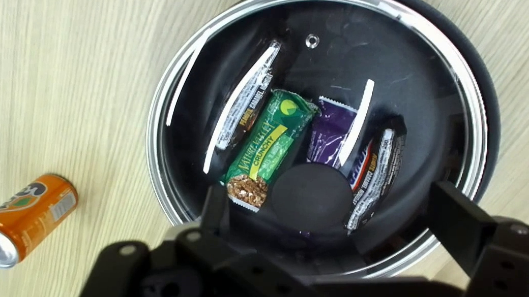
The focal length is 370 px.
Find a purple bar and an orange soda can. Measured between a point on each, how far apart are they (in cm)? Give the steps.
Purple bar: pixel (331, 128), depth ≈ 33.4 cm
Orange soda can: pixel (26, 221), depth ≈ 38.1 cm
Offset across the image ≈ 31.7 cm
Depth offset = 38.1 − 33.4 = 4.7 cm
Distance = √(offset across the image² + depth offset²) = √(31.7² + 4.7²) = 32.0 cm
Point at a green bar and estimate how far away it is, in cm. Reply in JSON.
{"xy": [271, 140], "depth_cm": 34.7}
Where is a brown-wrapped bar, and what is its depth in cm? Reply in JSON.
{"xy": [249, 102], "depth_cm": 33.7}
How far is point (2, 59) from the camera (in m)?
0.388
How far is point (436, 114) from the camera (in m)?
0.335
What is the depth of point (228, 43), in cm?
33.2
